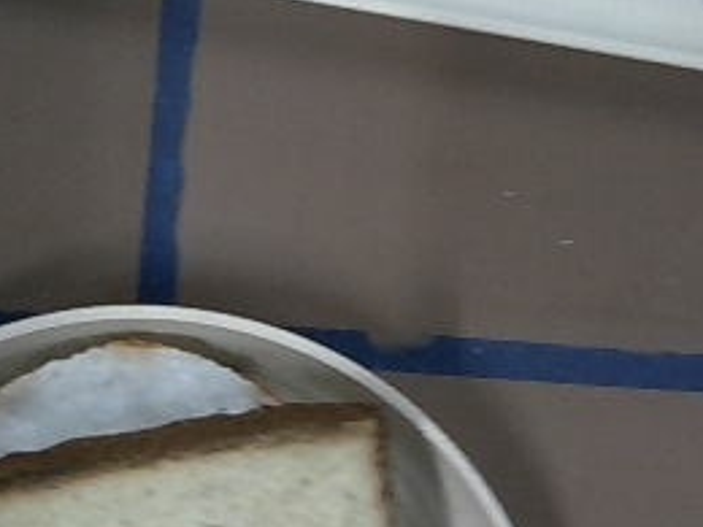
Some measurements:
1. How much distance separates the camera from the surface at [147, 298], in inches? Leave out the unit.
13
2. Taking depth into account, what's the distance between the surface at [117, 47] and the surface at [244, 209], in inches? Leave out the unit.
2
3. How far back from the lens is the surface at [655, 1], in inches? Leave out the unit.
13
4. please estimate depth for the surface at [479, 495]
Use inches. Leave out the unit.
12
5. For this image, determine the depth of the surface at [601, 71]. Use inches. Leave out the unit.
13
